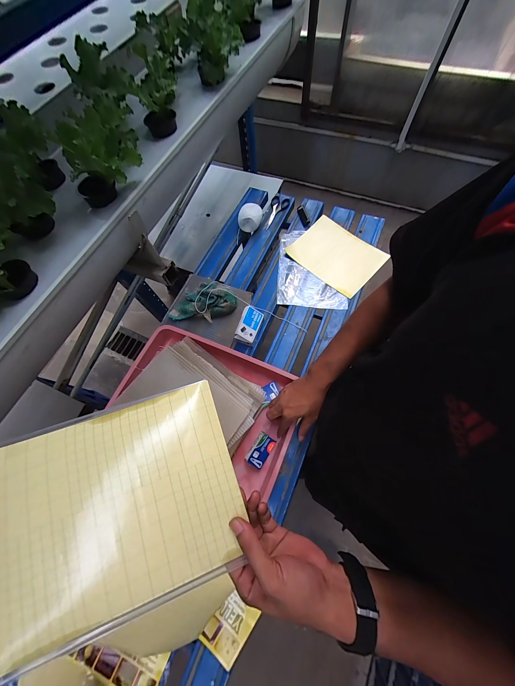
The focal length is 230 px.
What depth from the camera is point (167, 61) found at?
0.602 meters

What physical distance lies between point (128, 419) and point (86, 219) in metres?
0.479

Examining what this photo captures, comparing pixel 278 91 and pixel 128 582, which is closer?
pixel 128 582

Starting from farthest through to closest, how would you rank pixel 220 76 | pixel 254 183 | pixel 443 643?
pixel 254 183 → pixel 220 76 → pixel 443 643

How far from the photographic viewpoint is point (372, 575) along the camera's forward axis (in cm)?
26.7

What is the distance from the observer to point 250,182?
1.567 m

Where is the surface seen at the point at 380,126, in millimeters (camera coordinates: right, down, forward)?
(781, -1378, 1483)

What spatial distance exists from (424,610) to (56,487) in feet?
1.336

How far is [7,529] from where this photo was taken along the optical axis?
0.767 feet

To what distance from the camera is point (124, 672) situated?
0.411 metres

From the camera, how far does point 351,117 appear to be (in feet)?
4.997

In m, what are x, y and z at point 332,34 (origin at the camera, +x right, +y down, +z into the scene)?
(0.513, -2.128, 1.605)

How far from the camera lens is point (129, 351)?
62.12 inches

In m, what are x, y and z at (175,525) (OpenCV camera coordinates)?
(-0.091, 0.202, 0.257)

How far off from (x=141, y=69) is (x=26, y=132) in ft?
1.112

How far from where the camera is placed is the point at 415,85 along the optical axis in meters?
1.302

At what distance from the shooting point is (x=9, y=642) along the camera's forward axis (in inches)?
8.33

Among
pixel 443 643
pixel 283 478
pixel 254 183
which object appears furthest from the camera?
pixel 254 183

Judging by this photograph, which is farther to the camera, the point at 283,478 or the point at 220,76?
the point at 220,76

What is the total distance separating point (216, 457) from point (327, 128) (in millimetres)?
2198

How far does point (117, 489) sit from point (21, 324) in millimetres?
365

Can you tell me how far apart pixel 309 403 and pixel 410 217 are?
79.42 inches

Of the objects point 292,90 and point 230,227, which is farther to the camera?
point 292,90
